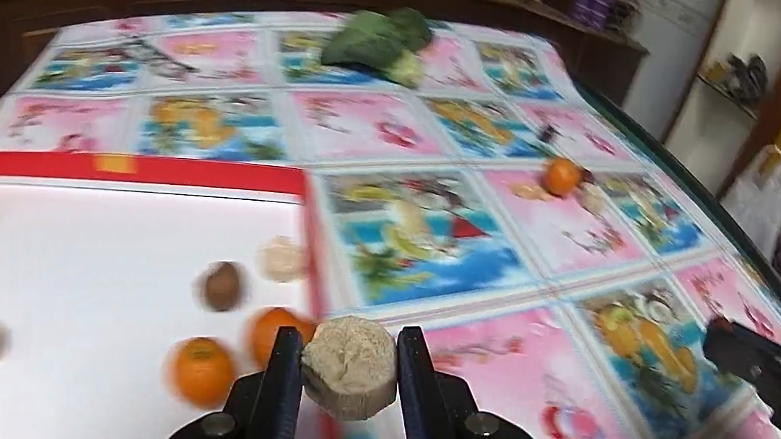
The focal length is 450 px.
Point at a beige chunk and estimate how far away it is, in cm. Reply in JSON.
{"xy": [350, 374], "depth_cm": 11.0}
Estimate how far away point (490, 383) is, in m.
0.215
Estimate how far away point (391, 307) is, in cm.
24.5
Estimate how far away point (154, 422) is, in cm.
16.4
